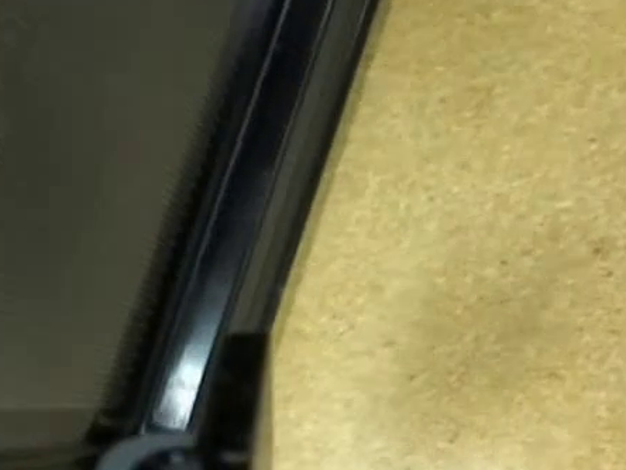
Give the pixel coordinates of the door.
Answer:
[55, 89]

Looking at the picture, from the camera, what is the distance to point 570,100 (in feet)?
1.183

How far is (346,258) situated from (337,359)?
0.036 m

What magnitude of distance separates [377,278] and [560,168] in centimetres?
7.5

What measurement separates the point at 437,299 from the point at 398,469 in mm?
60

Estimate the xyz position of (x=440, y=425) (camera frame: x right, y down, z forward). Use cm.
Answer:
(4.4, 6.5, 35.1)

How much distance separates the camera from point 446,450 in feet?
1.146

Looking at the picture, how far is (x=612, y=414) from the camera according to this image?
34.0cm

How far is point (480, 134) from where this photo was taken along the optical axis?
365mm

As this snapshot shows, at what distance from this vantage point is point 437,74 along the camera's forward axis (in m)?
0.372

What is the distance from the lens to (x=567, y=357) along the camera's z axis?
1.134ft

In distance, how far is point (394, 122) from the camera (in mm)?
372

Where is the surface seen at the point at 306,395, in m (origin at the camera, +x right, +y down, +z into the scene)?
(-0.002, 0.056, 0.362)

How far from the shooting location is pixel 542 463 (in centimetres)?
34.2
